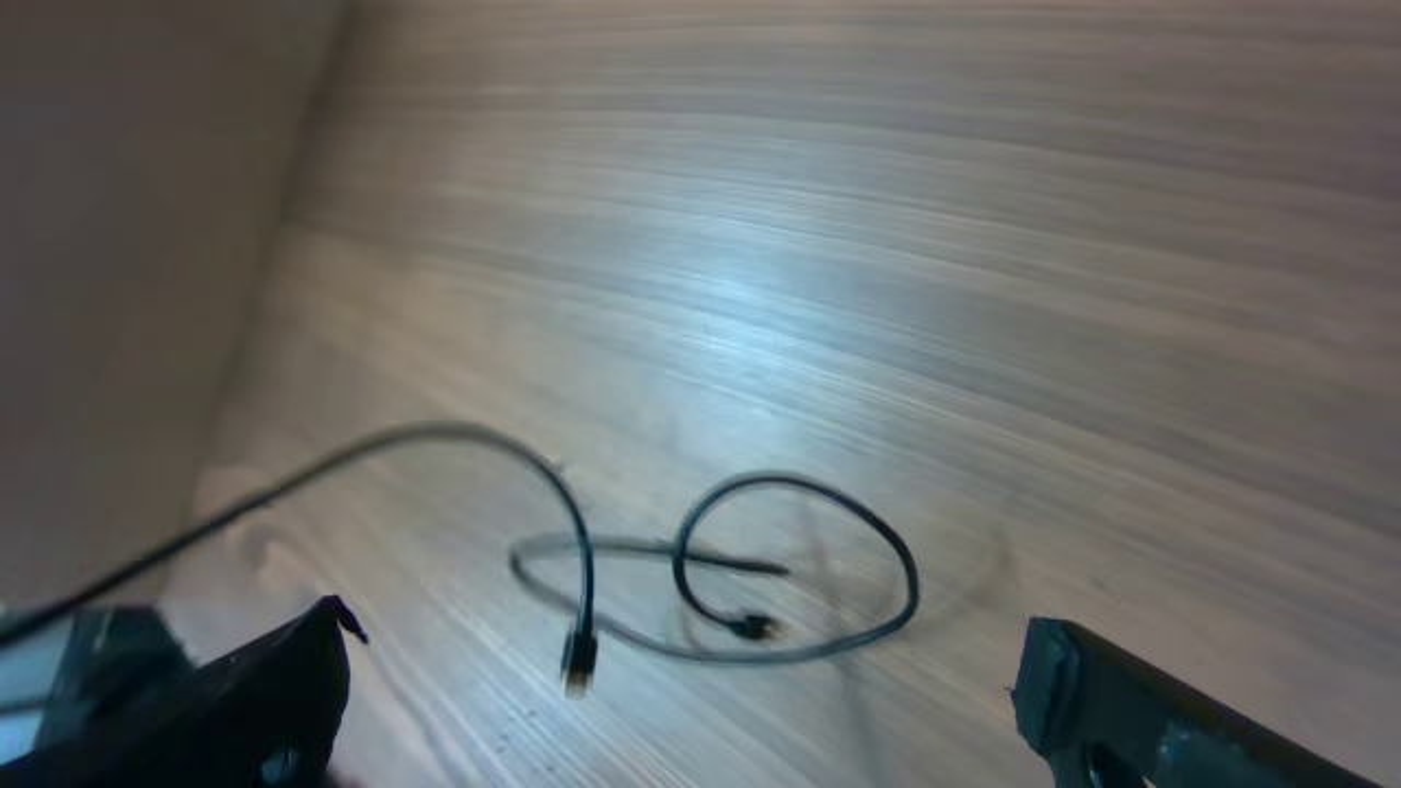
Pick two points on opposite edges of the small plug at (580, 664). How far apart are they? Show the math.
Physical size: about 4.5 cm
Opposite edges: (580, 631), (580, 697)
Size in pixels = 697 - 631 = 66 px
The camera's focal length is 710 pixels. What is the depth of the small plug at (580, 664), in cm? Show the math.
Distance = focal length * physical size / size in pixels = 710 * 4.5 / 66 = 48.4 cm
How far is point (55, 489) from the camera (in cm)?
76.2
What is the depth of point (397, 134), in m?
0.728
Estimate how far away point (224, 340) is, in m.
0.848
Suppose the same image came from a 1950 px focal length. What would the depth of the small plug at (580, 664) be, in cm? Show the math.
Distance = focal length * physical size / size in pixels = 1950 * 4.5 / 66 = 133.0 cm
